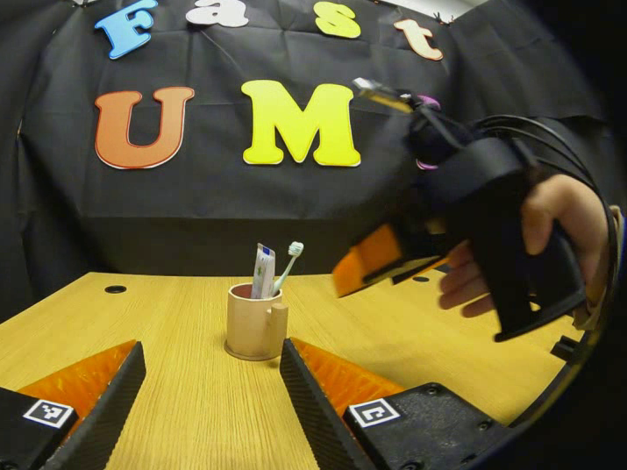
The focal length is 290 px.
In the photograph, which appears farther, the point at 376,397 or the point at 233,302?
the point at 233,302

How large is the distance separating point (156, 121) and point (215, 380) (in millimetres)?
714

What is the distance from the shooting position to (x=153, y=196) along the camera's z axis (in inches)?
24.36

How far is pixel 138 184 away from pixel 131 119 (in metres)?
0.22

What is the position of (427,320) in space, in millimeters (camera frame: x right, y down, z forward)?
(233, 179, 492)

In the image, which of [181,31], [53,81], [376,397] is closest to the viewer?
[376,397]

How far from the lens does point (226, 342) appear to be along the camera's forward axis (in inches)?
13.98

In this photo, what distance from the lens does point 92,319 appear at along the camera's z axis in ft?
1.07

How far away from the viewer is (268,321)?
13.19 inches

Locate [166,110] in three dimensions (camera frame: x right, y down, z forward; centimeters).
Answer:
(-37.5, -39.8, 61.8)

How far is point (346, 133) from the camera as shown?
0.79 meters

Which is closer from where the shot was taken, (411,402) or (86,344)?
(411,402)

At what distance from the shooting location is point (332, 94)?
2.536 ft

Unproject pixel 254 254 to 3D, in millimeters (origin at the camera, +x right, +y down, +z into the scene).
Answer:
(-153, 59, 721)

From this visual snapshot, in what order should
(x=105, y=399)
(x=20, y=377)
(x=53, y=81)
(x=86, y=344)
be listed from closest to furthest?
(x=105, y=399) < (x=20, y=377) < (x=86, y=344) < (x=53, y=81)

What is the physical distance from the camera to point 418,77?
87.0 cm

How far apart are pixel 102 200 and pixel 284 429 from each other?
0.71m

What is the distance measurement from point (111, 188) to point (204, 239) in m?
0.30

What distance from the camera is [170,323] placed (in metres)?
0.38

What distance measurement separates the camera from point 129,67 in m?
0.57

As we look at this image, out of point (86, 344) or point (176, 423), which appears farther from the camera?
point (86, 344)

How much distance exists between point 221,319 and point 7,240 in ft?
1.97

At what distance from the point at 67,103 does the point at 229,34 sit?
0.57 metres
